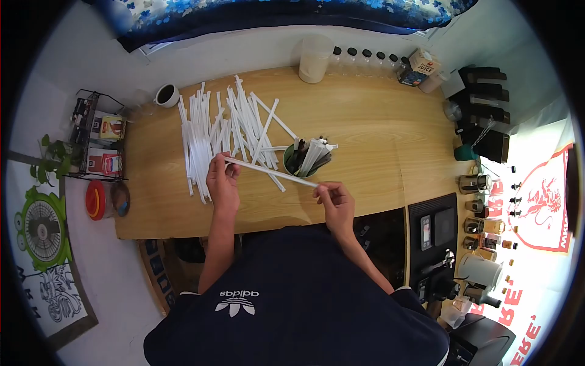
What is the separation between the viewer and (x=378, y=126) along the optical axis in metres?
0.577

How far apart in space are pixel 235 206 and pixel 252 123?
27.8cm

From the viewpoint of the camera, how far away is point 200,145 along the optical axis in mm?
518

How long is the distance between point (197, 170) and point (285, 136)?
291 mm

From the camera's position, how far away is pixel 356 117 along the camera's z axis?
582 mm

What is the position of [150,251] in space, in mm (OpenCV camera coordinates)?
(-691, 295, 670)

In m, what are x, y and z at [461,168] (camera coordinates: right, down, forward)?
(0.750, -0.099, 0.584)

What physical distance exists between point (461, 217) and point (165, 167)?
121.4cm

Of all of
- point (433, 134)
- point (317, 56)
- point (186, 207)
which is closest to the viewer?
point (317, 56)

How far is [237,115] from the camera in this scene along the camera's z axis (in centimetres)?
53.8

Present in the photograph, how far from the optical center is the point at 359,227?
1.333 m

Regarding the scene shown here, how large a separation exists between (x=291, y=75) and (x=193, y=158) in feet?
1.410

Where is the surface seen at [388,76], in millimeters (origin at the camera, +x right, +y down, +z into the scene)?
(381, -458, 583)

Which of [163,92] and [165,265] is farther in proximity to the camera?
[165,265]

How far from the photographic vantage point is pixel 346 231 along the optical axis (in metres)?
0.393

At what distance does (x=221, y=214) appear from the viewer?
1.221 ft

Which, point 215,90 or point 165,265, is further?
point 165,265

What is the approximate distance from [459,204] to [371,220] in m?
0.801

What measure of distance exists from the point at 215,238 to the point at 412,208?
61.8 cm

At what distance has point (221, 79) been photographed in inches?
21.48

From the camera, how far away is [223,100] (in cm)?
53.9

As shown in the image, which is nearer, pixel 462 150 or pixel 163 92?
pixel 163 92

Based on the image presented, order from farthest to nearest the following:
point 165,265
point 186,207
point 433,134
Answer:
point 165,265, point 433,134, point 186,207
